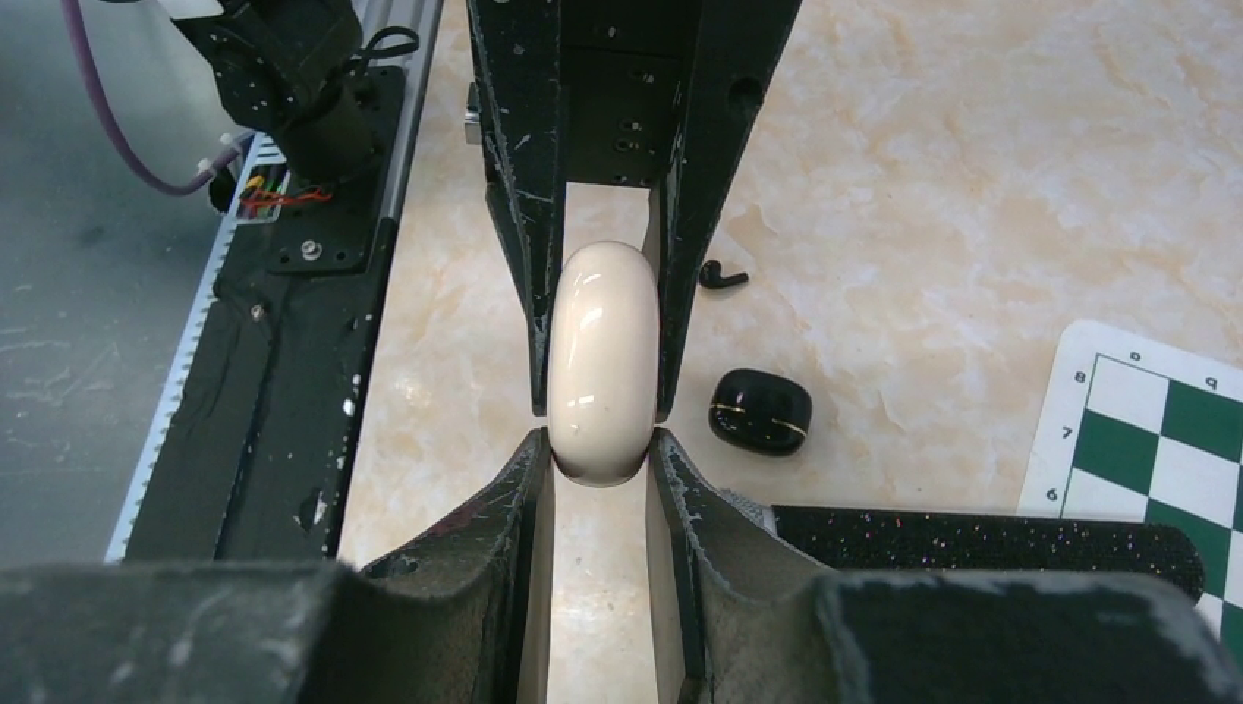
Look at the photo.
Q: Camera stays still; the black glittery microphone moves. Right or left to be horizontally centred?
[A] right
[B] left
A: B
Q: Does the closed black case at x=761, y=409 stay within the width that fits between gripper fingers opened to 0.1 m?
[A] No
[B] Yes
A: B
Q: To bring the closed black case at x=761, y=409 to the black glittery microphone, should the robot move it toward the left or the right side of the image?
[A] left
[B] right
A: B
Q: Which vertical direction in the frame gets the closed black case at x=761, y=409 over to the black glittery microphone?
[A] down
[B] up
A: A
